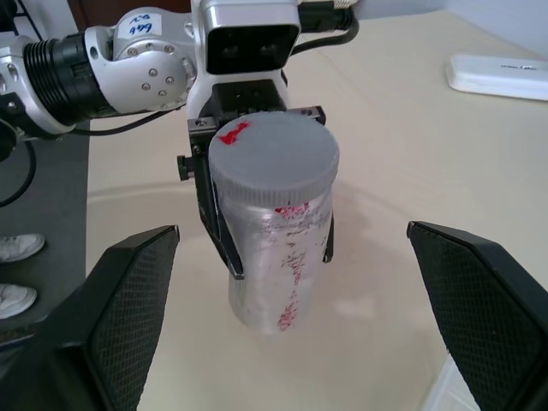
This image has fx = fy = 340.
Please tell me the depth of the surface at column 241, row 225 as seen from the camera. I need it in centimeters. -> 13.4 cm
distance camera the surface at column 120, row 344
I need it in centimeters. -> 6.3 cm
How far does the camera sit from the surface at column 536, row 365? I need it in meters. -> 0.058 m
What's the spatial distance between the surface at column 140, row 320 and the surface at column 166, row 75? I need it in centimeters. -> 19.6 cm
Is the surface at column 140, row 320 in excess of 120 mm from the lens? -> No
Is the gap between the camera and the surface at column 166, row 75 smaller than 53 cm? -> Yes
